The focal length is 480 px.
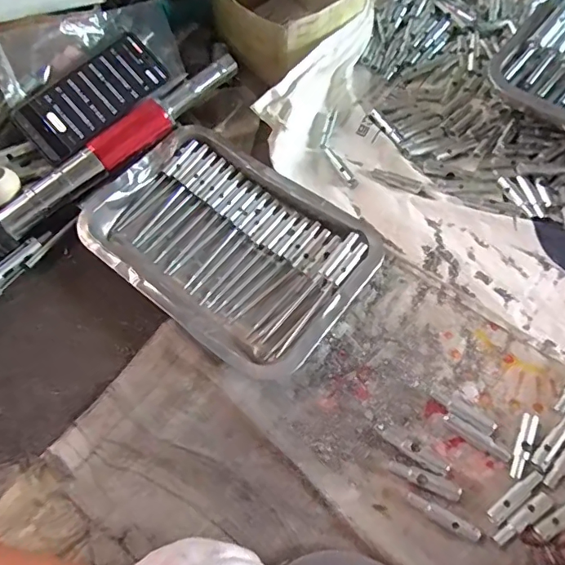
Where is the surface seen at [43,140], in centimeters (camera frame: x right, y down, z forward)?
(-24.5, -14.5, 46.4)

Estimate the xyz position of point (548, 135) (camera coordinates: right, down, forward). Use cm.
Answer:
(27.6, -15.5, 52.6)

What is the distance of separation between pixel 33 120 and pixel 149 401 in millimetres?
306

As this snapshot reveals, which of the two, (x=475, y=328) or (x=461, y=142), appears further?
(x=461, y=142)

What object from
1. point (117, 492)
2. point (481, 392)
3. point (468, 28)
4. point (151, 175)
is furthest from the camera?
point (468, 28)

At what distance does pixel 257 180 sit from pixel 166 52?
0.648ft

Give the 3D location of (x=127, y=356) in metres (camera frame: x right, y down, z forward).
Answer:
(-0.139, 0.066, 0.422)

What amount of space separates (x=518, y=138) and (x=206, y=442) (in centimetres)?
44.1

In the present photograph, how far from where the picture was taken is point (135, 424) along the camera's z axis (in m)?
0.389

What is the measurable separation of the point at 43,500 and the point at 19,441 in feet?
0.175

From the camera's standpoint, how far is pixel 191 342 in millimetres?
421

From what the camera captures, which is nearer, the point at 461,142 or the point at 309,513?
the point at 309,513

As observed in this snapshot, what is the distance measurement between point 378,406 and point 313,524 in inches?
4.11

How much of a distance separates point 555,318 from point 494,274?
0.059m

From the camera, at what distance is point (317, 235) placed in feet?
1.540

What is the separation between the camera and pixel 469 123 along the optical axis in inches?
21.05

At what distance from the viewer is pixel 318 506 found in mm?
374

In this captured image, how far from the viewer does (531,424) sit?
399mm

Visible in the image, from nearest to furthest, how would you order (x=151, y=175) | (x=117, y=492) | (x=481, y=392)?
(x=117, y=492) < (x=481, y=392) < (x=151, y=175)

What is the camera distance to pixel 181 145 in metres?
0.499

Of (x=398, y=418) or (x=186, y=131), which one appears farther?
(x=186, y=131)

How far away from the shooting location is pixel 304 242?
1.532ft

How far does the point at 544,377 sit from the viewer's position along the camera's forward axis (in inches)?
16.67
